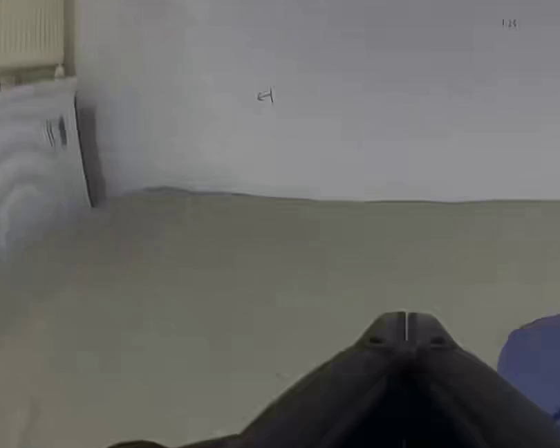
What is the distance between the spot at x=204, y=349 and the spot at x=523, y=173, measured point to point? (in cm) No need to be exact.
88 centimeters
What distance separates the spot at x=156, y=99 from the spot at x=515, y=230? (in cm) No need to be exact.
104 centimeters
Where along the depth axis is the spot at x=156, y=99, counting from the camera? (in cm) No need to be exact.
113 centimeters
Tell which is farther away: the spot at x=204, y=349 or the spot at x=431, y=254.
The spot at x=431, y=254
